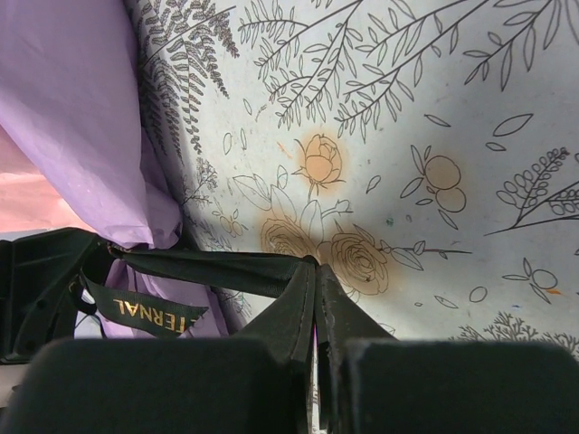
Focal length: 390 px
How much farther from the viewer is the spot at pixel (177, 145) than the spot at pixel (527, 129)? (Unit: mm) Number only.
128
Tell me how far into the scene the spot at pixel (443, 94) sits, measured from the camera. (Unit: mm) Number only.
93
Figure out whether the spot at pixel (460, 189) or the spot at pixel (556, 87) is nearer the camera.
spot at pixel (556, 87)
Does the gap between the lens and the spot at pixel (20, 330) exceed 700mm? Return a boolean.
False
camera to the spot at pixel (486, 242) distance pls
(Unit: mm) Number only.
100
How long would a straight line from the spot at pixel (556, 87) to the spot at pixel (460, 189) be? (Unit: mm) Number only.
33
